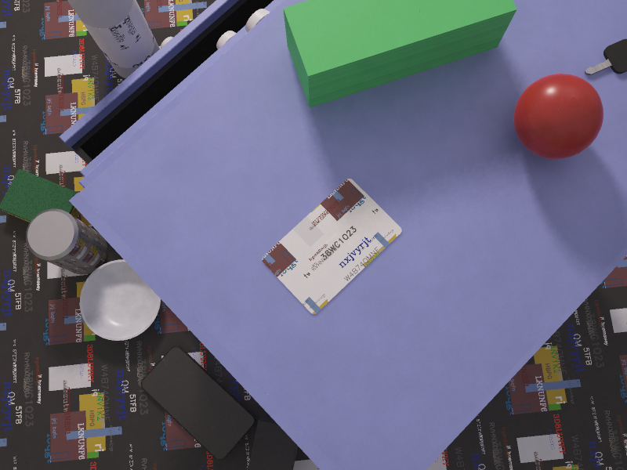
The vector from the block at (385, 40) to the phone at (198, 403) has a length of 23.8 inches.
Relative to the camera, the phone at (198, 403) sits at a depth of 34.8 inches.
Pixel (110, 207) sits 18.4 inches from the camera.
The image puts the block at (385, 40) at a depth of 17.1 inches.
